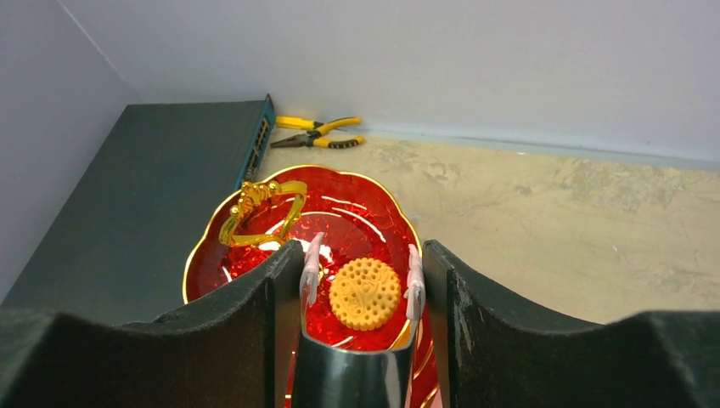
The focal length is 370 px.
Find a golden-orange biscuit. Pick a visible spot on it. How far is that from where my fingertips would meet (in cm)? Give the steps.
Where the fingertips would meet: pixel (362, 247), depth: about 15.0 cm
Golden-orange biscuit: pixel (366, 282), depth: about 24.4 cm
Ahead = object depth - fingertip depth = 24.4 - 15.0 = 9.4 cm
Right of the fingertips: about 0.1 cm
Down from the fingertips: about 3.3 cm
Straight-line distance = sqrt(ahead^2 + right^2 + down^2) = sqrt(9.4^2 + 0.1^2 + 3.3^2) = 10.0 cm
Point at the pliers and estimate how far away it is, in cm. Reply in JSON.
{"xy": [311, 138], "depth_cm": 62.7}
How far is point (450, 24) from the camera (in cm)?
46.6
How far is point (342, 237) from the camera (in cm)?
26.5
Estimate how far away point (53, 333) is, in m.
0.034
